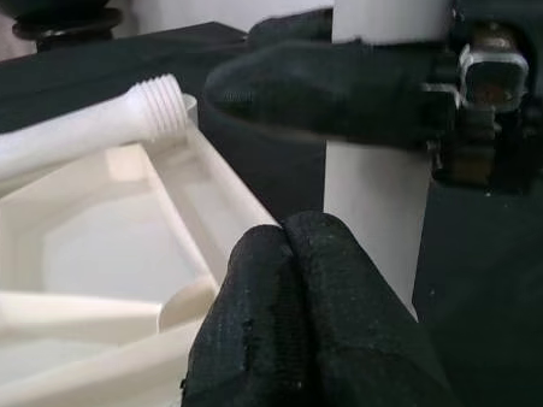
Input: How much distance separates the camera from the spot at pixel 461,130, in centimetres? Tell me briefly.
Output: 12.5 cm or so.
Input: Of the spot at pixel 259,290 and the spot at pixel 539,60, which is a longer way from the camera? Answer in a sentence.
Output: The spot at pixel 539,60 lies farther out.
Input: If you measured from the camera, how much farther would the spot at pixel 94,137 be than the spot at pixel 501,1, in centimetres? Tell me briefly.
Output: 24.2 cm farther.
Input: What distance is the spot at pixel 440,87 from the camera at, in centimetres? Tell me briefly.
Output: 12.0 cm, roughly.
